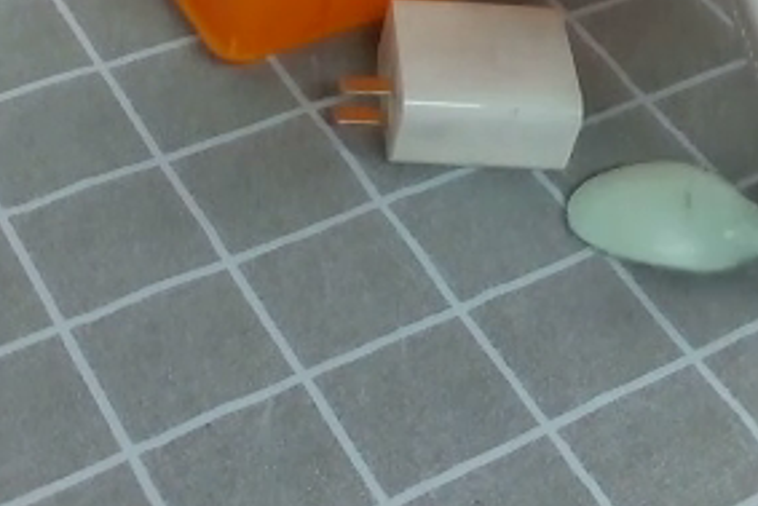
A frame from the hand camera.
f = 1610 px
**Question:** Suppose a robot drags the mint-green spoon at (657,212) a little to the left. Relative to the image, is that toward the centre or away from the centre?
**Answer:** Toward the centre.

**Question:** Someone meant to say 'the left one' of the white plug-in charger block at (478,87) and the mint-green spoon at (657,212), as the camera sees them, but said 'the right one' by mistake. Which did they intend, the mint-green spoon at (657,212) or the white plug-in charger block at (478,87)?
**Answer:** The white plug-in charger block.

